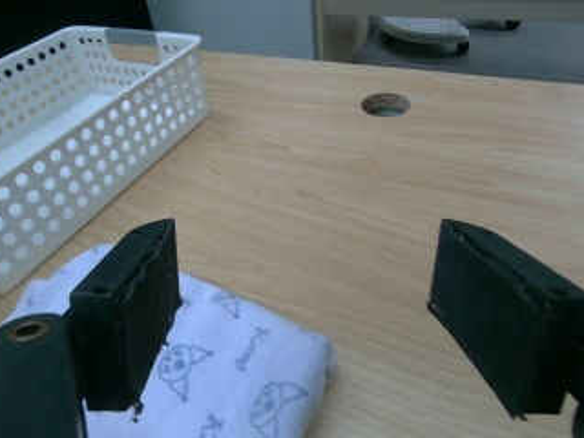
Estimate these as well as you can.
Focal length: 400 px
The depth of the point at x=52, y=39 exceeds that of the point at x=256, y=334 by 228 mm.
The vector from the point at x=349, y=44 to the point at x=473, y=382 has a length of 1693 mm.
Measured in 3D, the distance from the point at x=219, y=61 to the point at x=64, y=181 is 321 mm.
Measured in 3D, the distance from the point at x=52, y=39 to the point at x=312, y=46 is 1148 mm.
Comparing the point at x=312, y=46 and the point at x=64, y=181, the smaller distance from the camera belongs to the point at x=64, y=181.
From the viewpoint, the point at x=219, y=61 is farther than the point at x=473, y=382 by approximately 329 mm.
